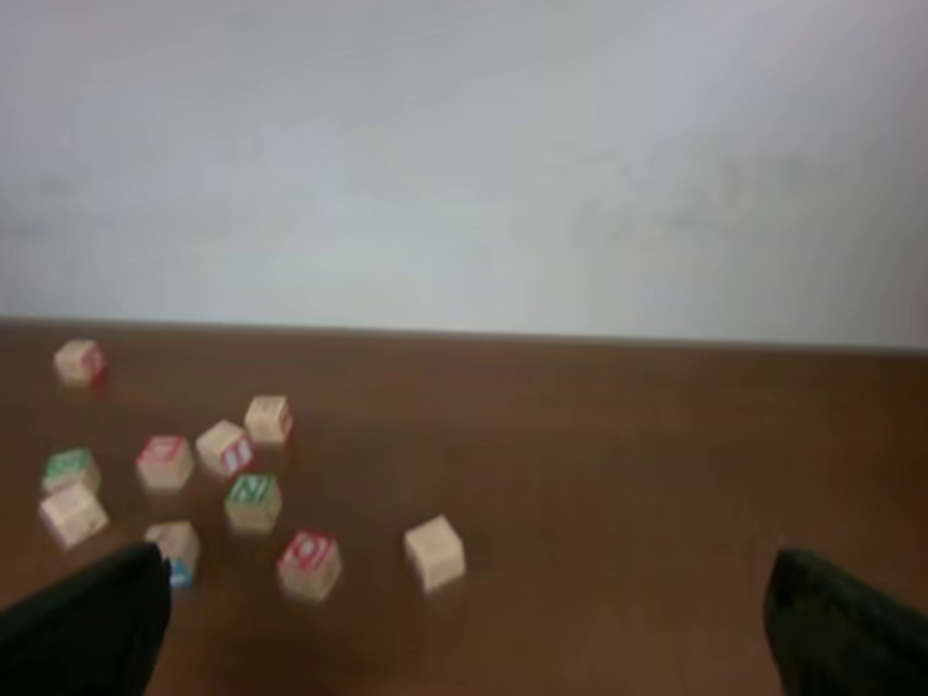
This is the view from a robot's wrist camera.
Prompt: I'm curious how wide the pale block @ [434, 542] is. Measure in centimetres.
Response: Somewhere near 3.4 centimeters.

